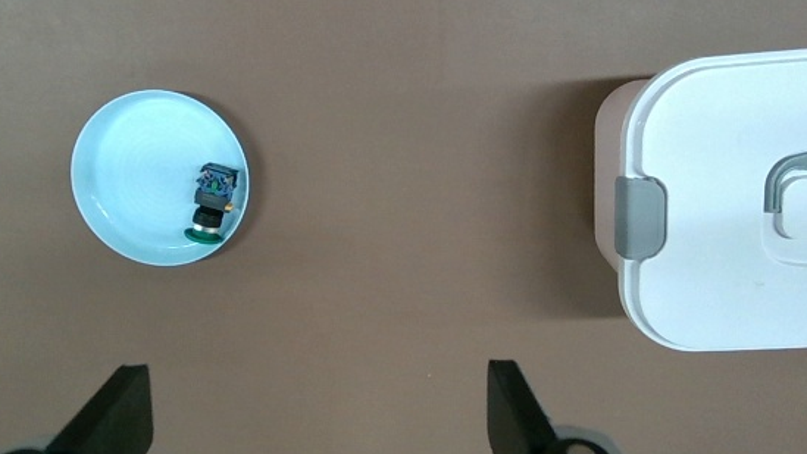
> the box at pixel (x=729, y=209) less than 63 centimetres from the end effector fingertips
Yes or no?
yes
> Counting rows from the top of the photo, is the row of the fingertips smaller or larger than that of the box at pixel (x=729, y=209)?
larger
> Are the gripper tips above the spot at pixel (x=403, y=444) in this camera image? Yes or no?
yes
